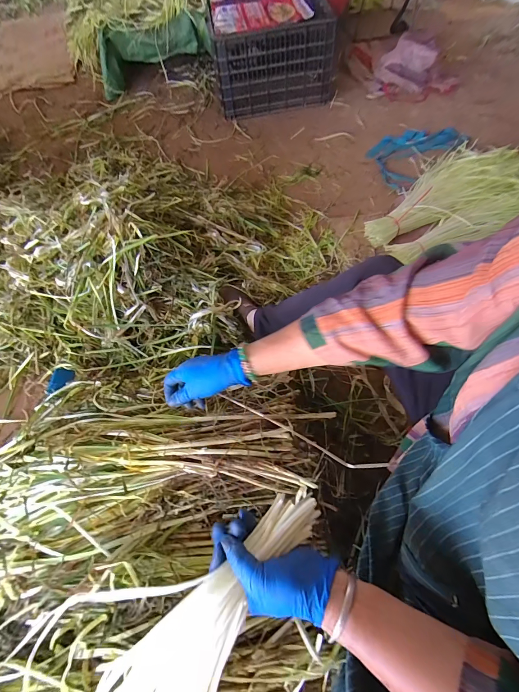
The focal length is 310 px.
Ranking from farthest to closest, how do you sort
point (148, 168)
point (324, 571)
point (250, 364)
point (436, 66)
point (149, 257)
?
point (436, 66), point (148, 168), point (149, 257), point (250, 364), point (324, 571)

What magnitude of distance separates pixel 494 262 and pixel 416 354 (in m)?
0.119

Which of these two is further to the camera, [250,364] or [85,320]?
[85,320]

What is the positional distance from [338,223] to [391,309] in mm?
823

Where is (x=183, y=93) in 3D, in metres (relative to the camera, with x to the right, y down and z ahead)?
(-0.350, -1.161, 1.437)

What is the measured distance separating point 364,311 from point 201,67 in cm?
181.8

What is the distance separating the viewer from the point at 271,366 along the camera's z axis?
40.3 cm

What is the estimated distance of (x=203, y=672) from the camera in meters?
0.309

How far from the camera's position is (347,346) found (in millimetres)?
365

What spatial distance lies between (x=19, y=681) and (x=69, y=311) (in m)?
0.679

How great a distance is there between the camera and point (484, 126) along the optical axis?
3.967ft

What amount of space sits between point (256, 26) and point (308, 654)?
1.758 meters

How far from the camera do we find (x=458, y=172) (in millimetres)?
970

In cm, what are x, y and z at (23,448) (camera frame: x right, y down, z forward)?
(-40.1, 17.3, 52.9)

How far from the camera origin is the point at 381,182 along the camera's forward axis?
1.127 m

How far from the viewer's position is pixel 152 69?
1.463 metres

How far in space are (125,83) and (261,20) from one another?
27.20 inches

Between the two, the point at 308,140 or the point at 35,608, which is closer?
the point at 35,608

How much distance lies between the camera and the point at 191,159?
4.081 ft

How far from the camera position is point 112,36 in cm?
129.7

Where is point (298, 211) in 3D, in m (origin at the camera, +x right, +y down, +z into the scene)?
(0.136, -0.472, 1.092)

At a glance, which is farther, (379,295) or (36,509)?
(36,509)

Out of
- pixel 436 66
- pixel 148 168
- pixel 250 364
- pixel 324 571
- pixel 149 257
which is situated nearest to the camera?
pixel 324 571
